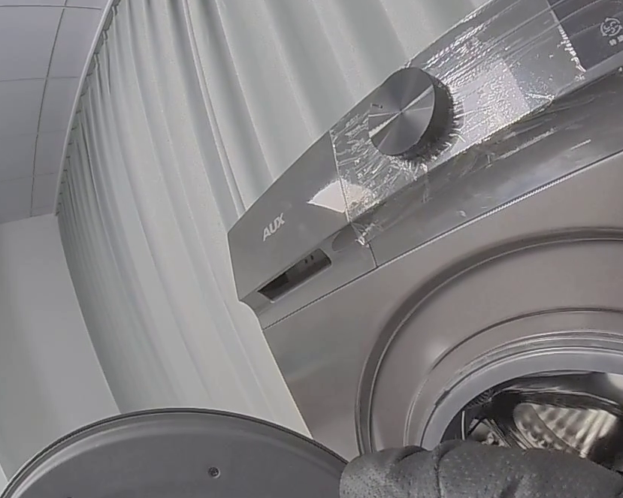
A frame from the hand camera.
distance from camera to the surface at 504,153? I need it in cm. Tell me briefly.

Close to 20.8 centimetres.

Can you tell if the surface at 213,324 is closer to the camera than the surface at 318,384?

No

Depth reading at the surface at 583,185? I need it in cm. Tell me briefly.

It's 17.6 centimetres away.

